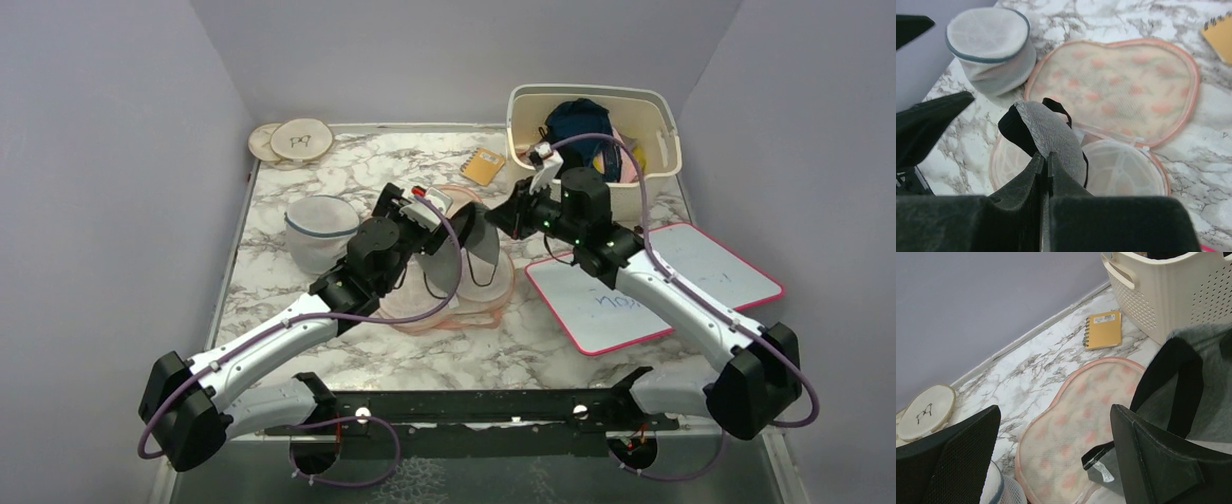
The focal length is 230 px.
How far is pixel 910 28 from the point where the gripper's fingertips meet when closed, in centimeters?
16.1

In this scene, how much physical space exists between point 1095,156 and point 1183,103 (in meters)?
0.160

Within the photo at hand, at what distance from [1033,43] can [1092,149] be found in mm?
300

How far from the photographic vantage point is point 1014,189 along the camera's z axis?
8.3cm

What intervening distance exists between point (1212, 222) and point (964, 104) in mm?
324

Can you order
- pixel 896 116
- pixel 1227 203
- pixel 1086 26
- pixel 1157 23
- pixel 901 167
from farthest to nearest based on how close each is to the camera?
1. pixel 1086 26
2. pixel 1157 23
3. pixel 1227 203
4. pixel 901 167
5. pixel 896 116

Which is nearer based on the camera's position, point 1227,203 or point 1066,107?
point 1227,203

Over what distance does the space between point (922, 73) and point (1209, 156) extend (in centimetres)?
71.3

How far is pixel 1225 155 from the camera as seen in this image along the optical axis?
311 millimetres

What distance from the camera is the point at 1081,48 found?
468mm

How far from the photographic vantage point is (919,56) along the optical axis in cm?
61.0

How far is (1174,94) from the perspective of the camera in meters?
0.364

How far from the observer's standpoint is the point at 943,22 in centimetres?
60.9

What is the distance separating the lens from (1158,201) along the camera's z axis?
0.112 ft

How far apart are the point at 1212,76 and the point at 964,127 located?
503 mm

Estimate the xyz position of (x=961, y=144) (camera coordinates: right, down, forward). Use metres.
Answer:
(-0.235, 0.043, 0.515)

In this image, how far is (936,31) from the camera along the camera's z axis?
1.991 ft

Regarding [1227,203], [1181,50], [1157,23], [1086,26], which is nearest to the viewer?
[1227,203]

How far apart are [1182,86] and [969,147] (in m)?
0.438

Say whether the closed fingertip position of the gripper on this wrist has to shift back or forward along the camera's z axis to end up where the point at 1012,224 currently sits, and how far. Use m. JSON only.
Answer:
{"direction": "back", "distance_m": 0.103}

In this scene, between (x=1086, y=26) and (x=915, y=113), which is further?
(x=1086, y=26)

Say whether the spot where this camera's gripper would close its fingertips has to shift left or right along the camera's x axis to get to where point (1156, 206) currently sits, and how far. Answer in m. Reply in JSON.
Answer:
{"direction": "right", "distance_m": 0.025}

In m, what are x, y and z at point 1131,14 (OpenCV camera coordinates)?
(0.132, -0.217, 0.447)

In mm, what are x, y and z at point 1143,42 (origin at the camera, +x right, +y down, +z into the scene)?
(144, -152, 415)

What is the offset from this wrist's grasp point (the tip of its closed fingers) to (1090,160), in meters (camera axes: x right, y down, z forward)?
(0.054, 0.039, 0.231)

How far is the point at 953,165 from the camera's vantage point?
0.503m
